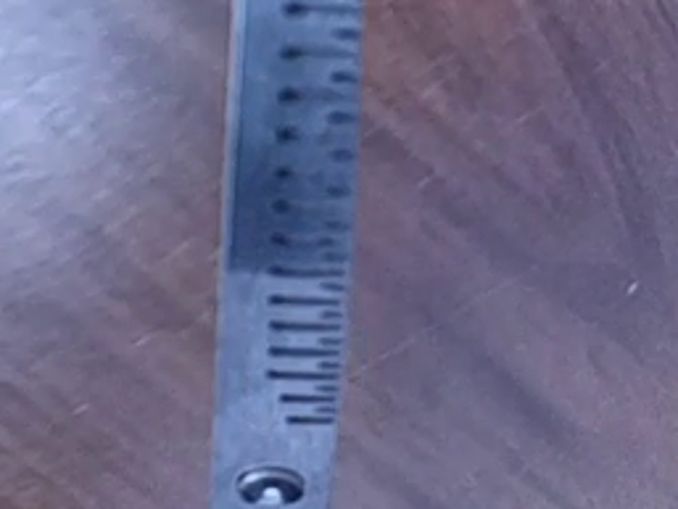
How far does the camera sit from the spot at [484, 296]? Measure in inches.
5.3 in.
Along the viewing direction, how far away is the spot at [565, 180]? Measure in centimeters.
12.5 cm.
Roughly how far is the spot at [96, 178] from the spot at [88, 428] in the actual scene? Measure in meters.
0.051 m.
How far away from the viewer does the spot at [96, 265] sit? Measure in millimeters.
129 mm.
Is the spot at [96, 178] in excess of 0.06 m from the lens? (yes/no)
Yes.
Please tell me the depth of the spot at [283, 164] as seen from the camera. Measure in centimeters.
6.8 cm.
